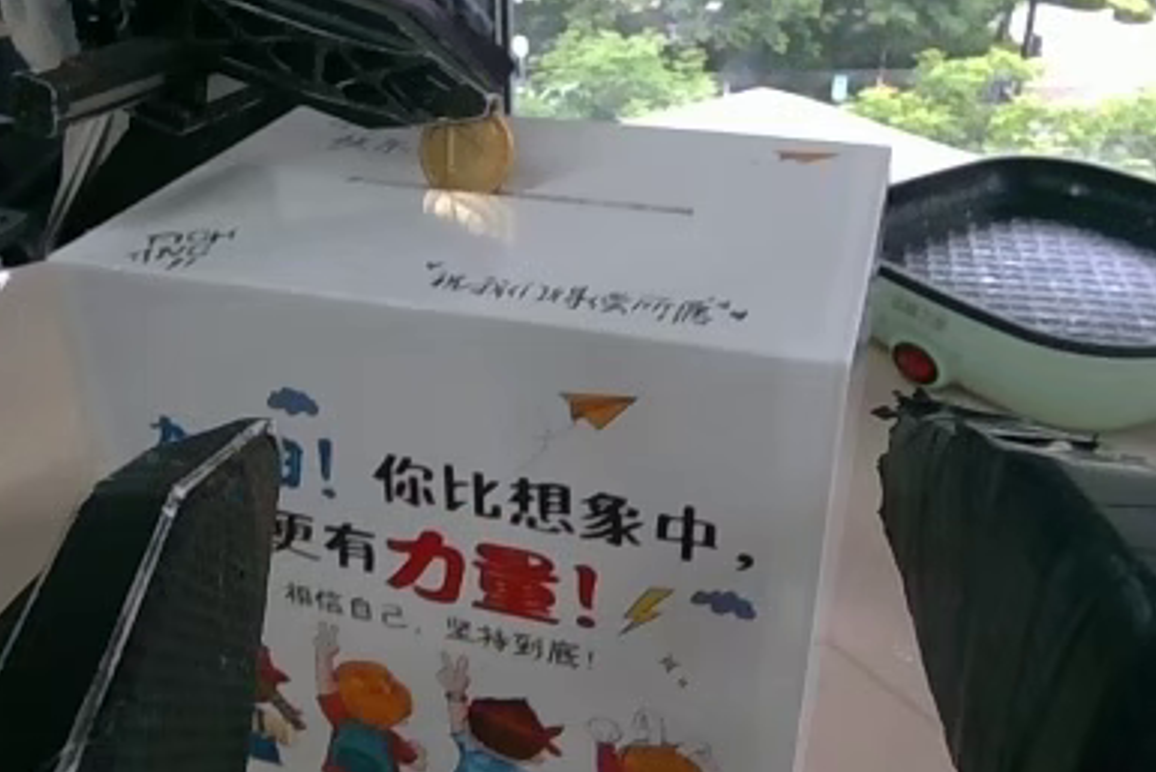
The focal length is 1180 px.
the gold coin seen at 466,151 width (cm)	2.3
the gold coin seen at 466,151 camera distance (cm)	26.8
